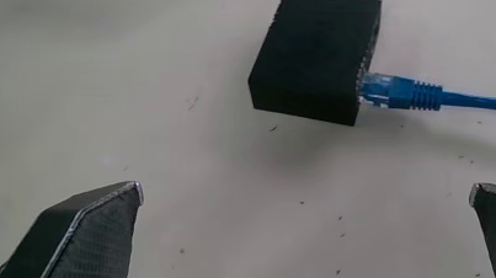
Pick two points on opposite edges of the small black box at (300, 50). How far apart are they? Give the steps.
Actual span ≈ 4.3 cm
Edges: (263, 44), (369, 63)
Span in the image = √((369 - 263)² + (63 - 44)²) = 108 px
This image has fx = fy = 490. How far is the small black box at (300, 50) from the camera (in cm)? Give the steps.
Distance from the camera = focal length · actual span / span in the image = 490 · 4.3 / 108 = 19.5 cm
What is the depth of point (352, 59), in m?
0.188
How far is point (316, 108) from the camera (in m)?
0.192
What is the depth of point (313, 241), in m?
0.173
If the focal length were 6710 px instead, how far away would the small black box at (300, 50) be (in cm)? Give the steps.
Distance from the camera = focal length · actual span / span in the image = 6710 · 4.3 / 108 = 267.2 cm
